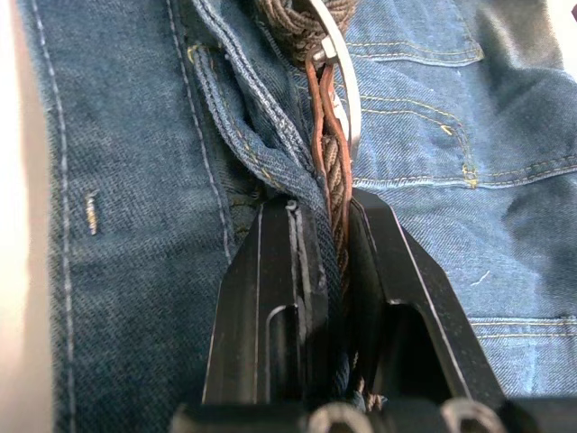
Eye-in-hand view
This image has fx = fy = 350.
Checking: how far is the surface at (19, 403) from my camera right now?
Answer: About 70mm.
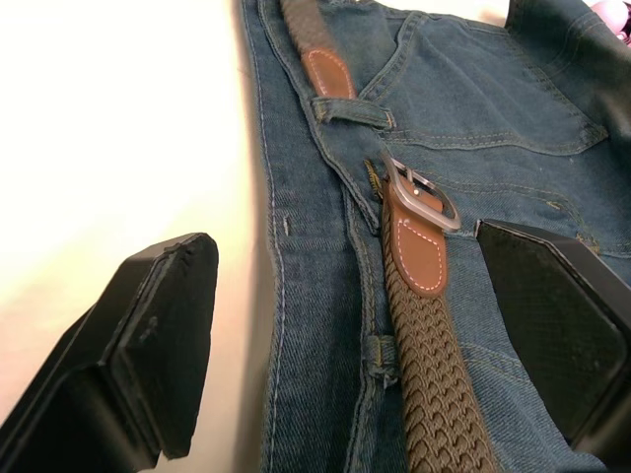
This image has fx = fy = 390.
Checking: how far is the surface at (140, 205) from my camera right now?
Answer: About 156mm.
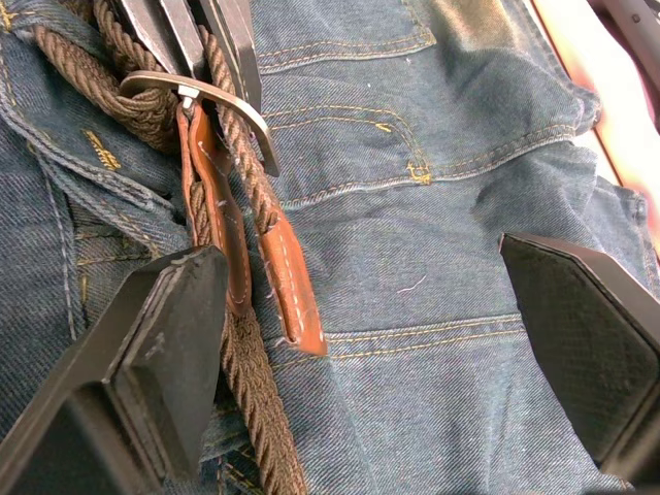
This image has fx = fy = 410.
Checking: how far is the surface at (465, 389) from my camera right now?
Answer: About 177mm.
